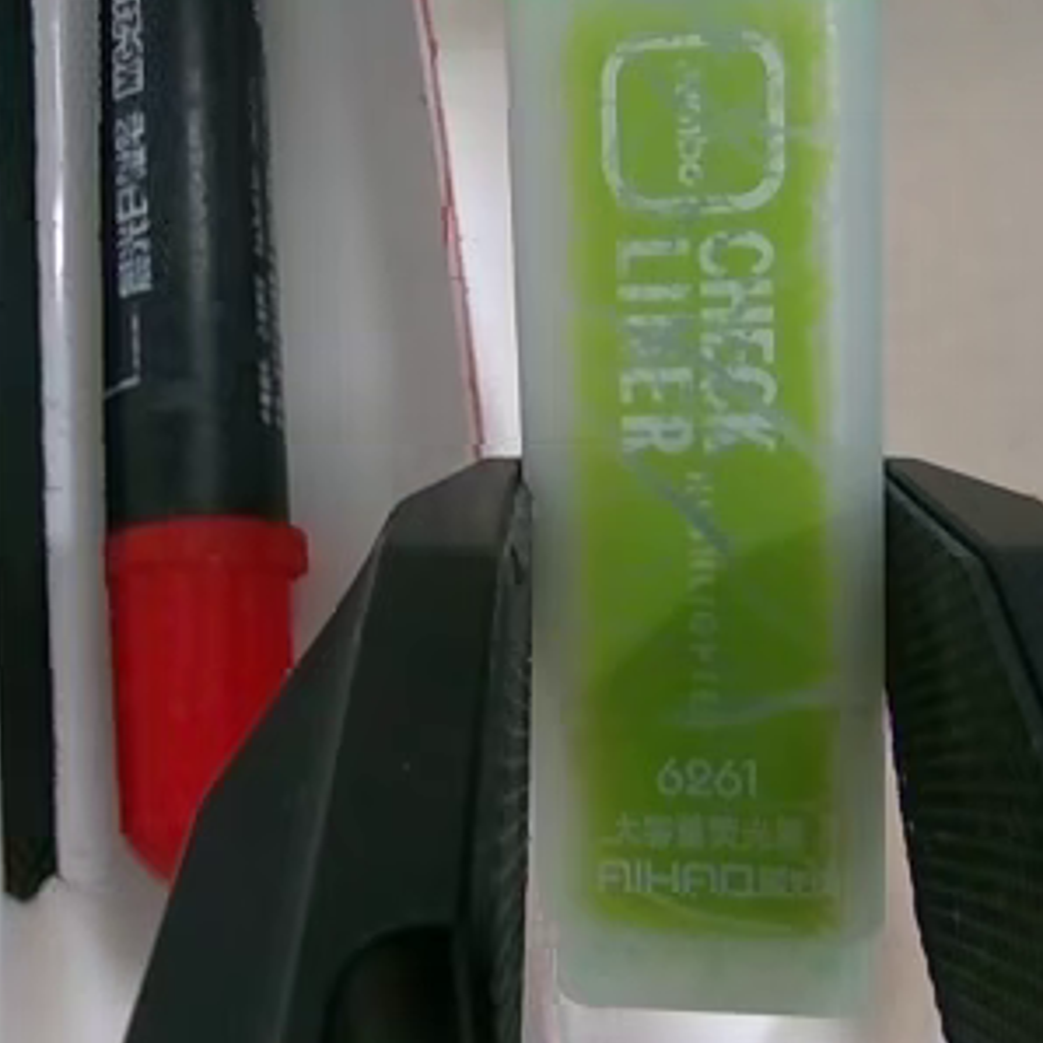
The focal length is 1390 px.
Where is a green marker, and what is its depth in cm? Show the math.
Position in the image: (687, 285)
Opposite edges: (520, 286), (880, 283)
Apparent span = √((880 - 520)² + (286 - 283)²) = 360 px
True span ≈ 2.4 cm
Depth = focal length · true span / apparent span = 1390 · 2.4 / 360 = 9.3 cm
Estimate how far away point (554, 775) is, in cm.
10.0
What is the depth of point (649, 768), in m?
0.096
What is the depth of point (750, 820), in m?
0.095
